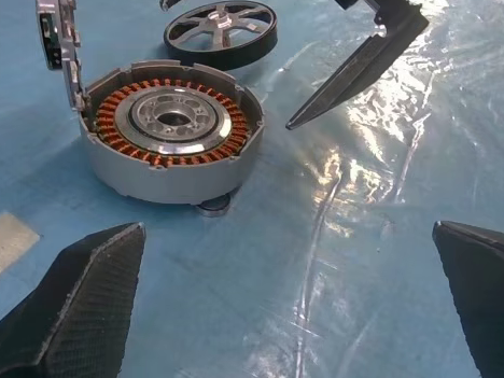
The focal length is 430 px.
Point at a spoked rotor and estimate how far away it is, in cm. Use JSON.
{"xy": [221, 31], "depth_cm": 29.3}
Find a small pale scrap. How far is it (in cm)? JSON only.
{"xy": [5, 238], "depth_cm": 18.5}
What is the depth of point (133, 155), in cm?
19.2
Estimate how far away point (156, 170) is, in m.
0.186
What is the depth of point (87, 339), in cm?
7.1
